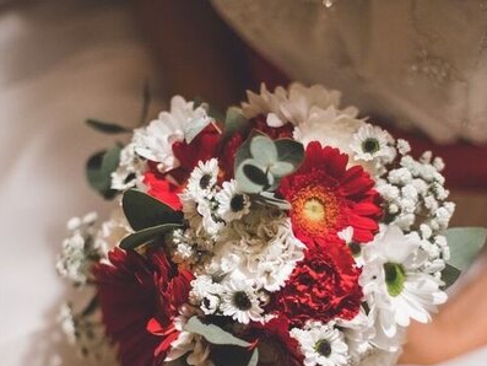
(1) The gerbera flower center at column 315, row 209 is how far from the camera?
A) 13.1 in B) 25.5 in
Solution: B
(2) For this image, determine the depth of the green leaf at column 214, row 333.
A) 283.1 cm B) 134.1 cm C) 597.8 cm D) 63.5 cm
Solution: D
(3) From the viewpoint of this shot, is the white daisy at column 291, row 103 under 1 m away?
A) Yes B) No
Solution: A
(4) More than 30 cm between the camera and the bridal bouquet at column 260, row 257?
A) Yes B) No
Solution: A
